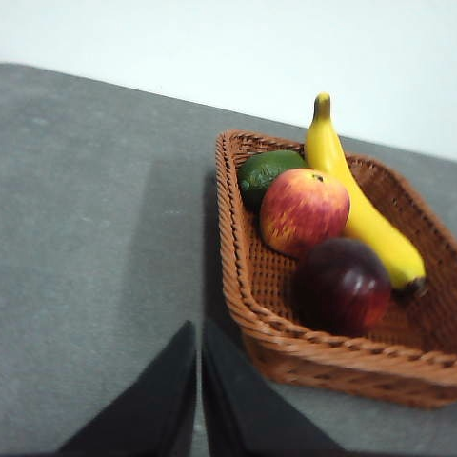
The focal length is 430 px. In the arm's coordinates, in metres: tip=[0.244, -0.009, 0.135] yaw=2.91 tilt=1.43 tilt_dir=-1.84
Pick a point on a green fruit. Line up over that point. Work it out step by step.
Green fruit: pixel (264, 174)
Where the gripper would land: below the image
Gap right in the image ≈ 0.070 m
Gap up in the image ≈ 0.271 m
Image right, in the arm's axes = (cos(yaw), sin(yaw)) = (cos(2.91), sin(2.91)) = (-0.973, 0.230)
Image up, in the arm's axes = (-sin(yaw), cos(yaw)) = (-0.230, -0.973)
Move = gap right × image right + gap up × image up = 0.070 × (-0.973, 0.230) + 0.271 × (-0.230, -0.973) = (-0.130, -0.248) m
Goal = tip + move = (0.244, -0.009) + (-0.130, -0.248) = (0.114, -0.257) m
Distance to move = √((-0.130)² + (-0.248)²) = 0.280 m
Already lined up (within 0.02 m)? 0.280 ≥ 0.02, so no
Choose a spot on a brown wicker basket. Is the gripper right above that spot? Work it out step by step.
Brown wicker basket: pixel (268, 325)
Where the gripper would land: below the image
Gap right in the image ≈ 0.047 m
Gap up in the image ≈ 0.074 m
Image right, in the arm's axes = (cos(yaw), sin(yaw)) = (cos(2.91), sin(2.91)) = (-0.973, 0.230)
Image up, in the arm's axes = (-sin(yaw), cos(yaw)) = (-0.230, -0.973)
Move = gap right × image right + gap up × image up = 0.047 × (-0.973, 0.230) + 0.074 × (-0.230, -0.973) = (-0.063, -0.061) m
Goal = tip + move = (0.244, -0.009) + (-0.063, -0.061) = (0.181, -0.070) m
Distance to move = √((-0.063)² + (-0.061)²) = 0.088 m
Lined up (within 0.02 m)? 0.088 ≥ 0.02, so no
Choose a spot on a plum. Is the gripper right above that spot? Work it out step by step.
Plum: pixel (346, 286)
Where the gripper would land: below the image
Gap right in the image ≈ 0.105 m
Gap up in the image ≈ 0.124 m
Image right, in the arm's axes = (cos(yaw), sin(yaw)) = (cos(2.91), sin(2.91)) = (-0.973, 0.230)
Image up, in the arm's axes = (-sin(yaw), cos(yaw)) = (-0.230, -0.973)
Move = gap right × image right + gap up × image up = 0.105 × (-0.973, 0.230) + 0.124 × (-0.230, -0.973) = (-0.131, -0.097) m
Goal = tip + move = (0.244, -0.009) + (-0.131, -0.097) = (0.113, -0.106) m
Distance to move = √((-0.131)² + (-0.097)²) = 0.163 m
Lined up (within 0.02 m)? 0.163 ≥ 0.02, so no
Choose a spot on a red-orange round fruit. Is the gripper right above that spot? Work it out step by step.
Red-orange round fruit: pixel (303, 208)
Where the gripper would land: below the image
Gap right in the image ≈ 0.090 m
Gap up in the image ≈ 0.203 m
Image right, in the arm's axes = (cos(yaw), sin(yaw)) = (cos(2.91), sin(2.91)) = (-0.973, 0.230)
Image up, in the arm's axes = (-sin(yaw), cos(yaw)) = (-0.230, -0.973)
Move = gap right × image right + gap up × image up = 0.090 × (-0.973, 0.230) + 0.203 × (-0.230, -0.973) = (-0.134, -0.177) m
Goal = tip + move = (0.244, -0.009) + (-0.134, -0.177) = (0.110, -0.186) m
Distance to move = √((-0.134)² + (-0.177)²) = 0.222 m
Lined up (within 0.02 m)? 0.222 ≥ 0.02, so no
